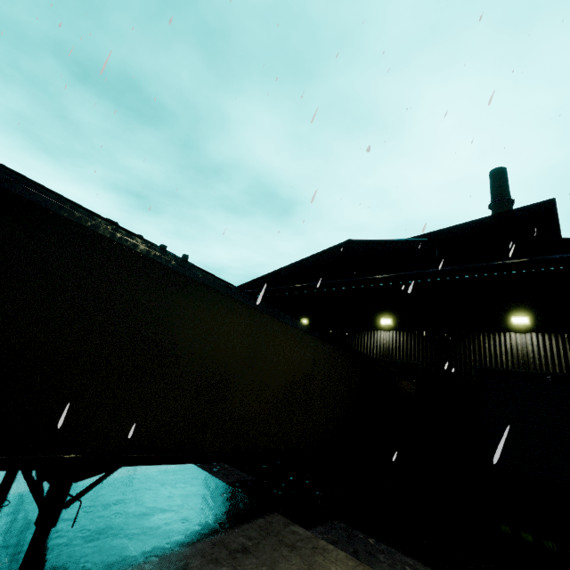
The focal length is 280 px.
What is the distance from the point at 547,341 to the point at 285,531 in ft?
35.3

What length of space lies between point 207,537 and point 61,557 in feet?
6.06

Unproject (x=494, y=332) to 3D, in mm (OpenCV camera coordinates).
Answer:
(8107, 1842, 11016)

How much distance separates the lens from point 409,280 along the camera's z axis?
7.60m

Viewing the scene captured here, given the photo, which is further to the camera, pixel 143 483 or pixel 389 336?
pixel 389 336

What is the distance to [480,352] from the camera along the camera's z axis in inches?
438

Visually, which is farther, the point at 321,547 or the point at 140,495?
the point at 140,495

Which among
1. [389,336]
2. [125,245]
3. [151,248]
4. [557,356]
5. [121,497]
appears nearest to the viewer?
[125,245]

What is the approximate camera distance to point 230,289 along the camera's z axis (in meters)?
5.16

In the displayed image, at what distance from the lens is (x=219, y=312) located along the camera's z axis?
4910 mm

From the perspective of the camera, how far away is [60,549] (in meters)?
3.64

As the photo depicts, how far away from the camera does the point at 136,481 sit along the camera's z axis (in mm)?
5848

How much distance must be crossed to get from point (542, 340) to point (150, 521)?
1265 cm

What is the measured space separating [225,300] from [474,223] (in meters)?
13.1

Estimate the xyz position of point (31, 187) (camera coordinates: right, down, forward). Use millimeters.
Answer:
(-2841, -1093, 3195)

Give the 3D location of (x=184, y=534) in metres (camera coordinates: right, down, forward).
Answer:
(-1.51, 3.78, 4.31)

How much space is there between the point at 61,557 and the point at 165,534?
1.26 m

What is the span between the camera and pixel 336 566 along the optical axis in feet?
13.3

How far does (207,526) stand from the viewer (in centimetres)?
460

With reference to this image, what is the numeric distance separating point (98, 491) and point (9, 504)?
1231 millimetres

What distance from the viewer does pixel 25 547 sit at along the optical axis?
11.8ft

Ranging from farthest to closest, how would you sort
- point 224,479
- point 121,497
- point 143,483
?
point 224,479
point 143,483
point 121,497
